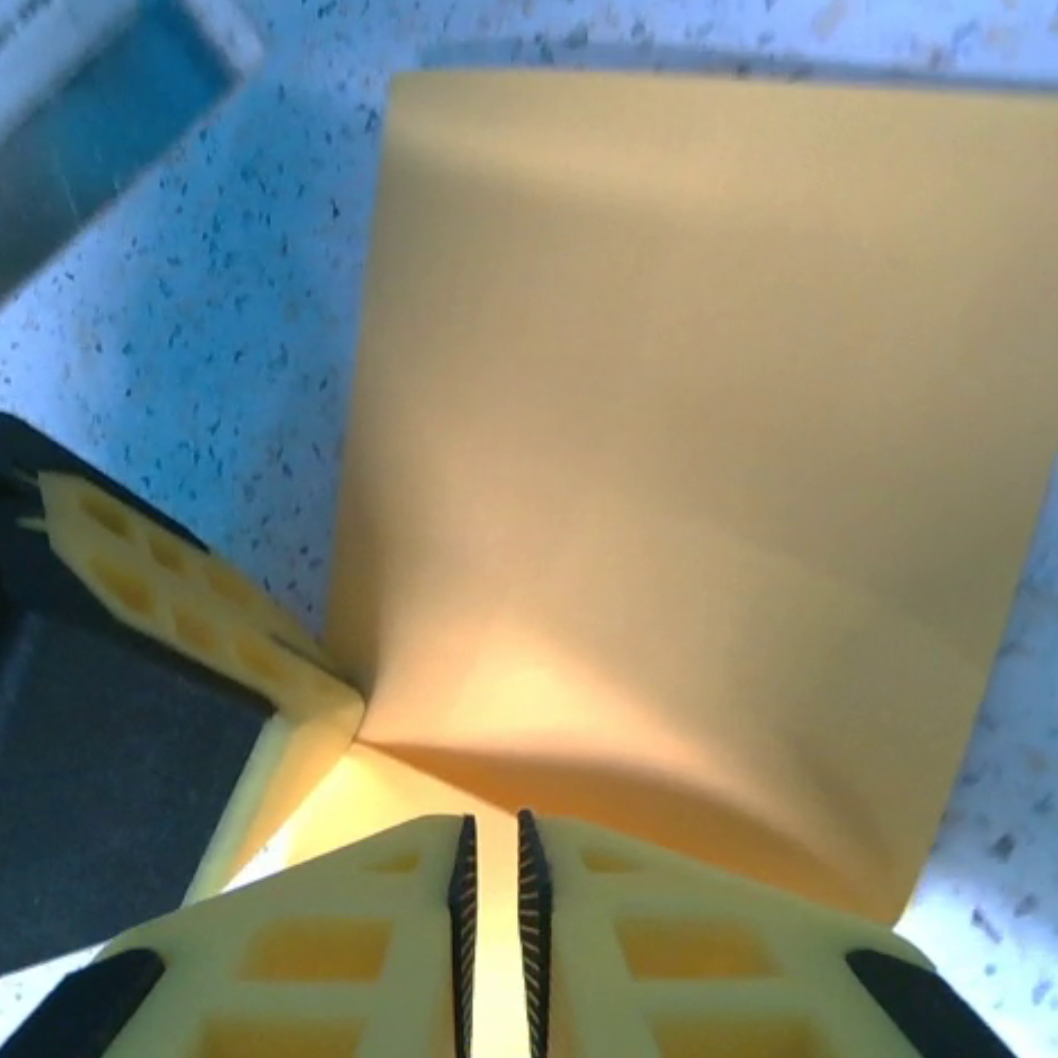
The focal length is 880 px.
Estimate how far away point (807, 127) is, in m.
0.112
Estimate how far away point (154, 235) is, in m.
0.171
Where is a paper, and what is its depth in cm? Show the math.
Location: (723, 352)
Edge pixels: (366, 316), (1035, 515)
Apparent size = √((1035 − 366)² + (515 − 316)²) = 698 px
Actual size ≈ 10.1 cm
Depth = focal length × actual size / apparent size = 880 × 10.1 / 698 = 12.7 cm
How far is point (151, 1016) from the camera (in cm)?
5.6
